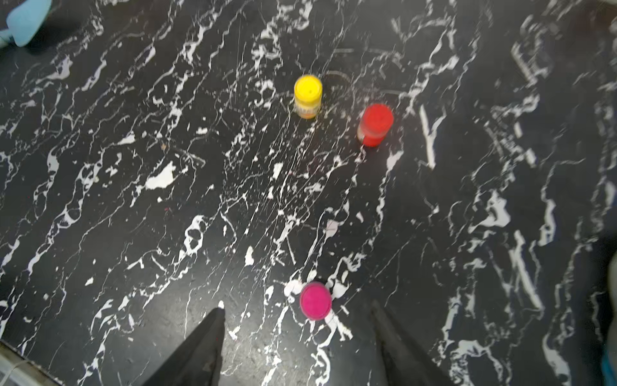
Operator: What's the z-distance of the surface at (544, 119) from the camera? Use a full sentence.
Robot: Seen from the camera, the surface at (544, 119) lies at a depth of 27.3 centimeters.
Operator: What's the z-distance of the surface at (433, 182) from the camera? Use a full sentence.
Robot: Seen from the camera, the surface at (433, 182) lies at a depth of 25.6 centimeters.
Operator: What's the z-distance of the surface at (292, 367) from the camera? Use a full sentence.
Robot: Seen from the camera, the surface at (292, 367) lies at a depth of 21.7 centimeters.
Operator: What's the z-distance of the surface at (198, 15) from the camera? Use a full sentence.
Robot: Seen from the camera, the surface at (198, 15) lies at a depth of 32.5 centimeters.
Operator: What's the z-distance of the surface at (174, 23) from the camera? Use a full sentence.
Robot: Seen from the camera, the surface at (174, 23) lies at a depth of 32.3 centimeters.
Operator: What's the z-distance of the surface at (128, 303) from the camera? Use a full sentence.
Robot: Seen from the camera, the surface at (128, 303) lies at a depth of 23.6 centimeters.
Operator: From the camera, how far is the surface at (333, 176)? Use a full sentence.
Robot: The range from the camera to the surface at (333, 176) is 26.2 centimeters.
